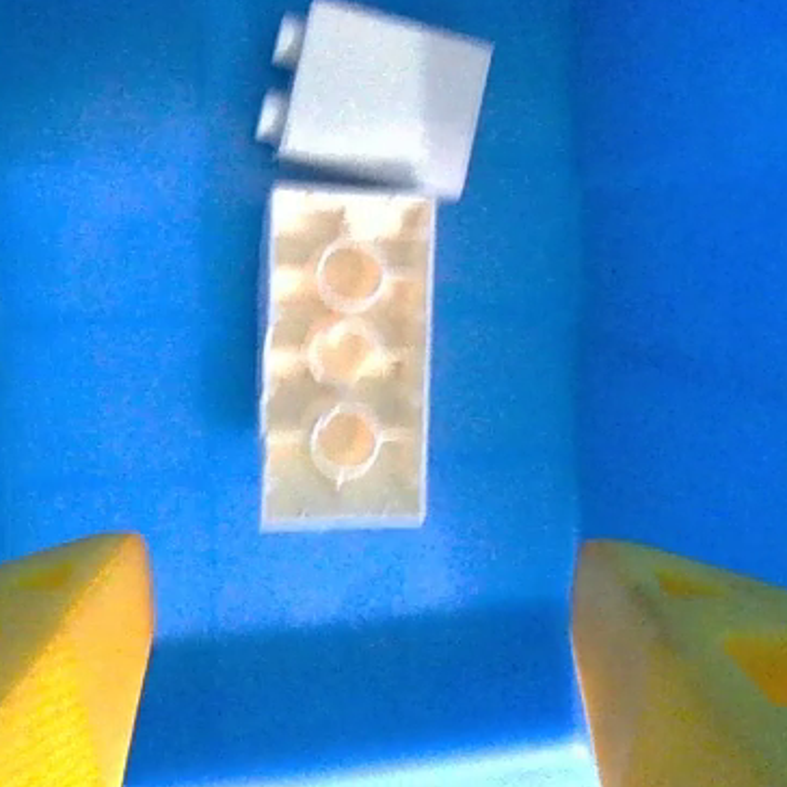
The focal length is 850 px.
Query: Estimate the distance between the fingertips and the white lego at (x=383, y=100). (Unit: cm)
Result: 10.3 cm
